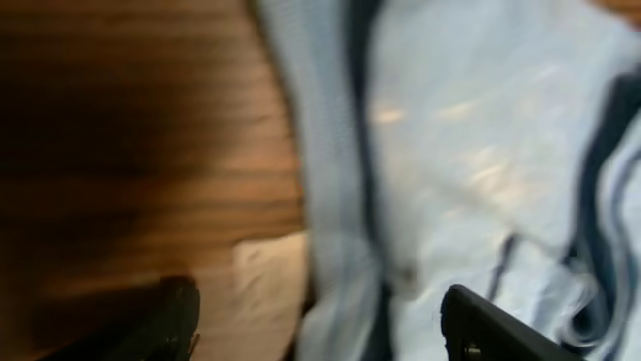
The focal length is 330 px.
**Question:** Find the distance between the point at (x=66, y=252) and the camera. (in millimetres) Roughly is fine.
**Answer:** 83

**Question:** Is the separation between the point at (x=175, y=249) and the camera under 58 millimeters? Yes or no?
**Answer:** No

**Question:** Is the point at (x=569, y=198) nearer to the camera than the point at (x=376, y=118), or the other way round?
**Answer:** point at (x=376, y=118)

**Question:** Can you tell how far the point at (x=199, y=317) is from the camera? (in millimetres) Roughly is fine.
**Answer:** 100

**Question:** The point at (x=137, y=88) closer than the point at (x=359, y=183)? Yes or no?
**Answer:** Yes

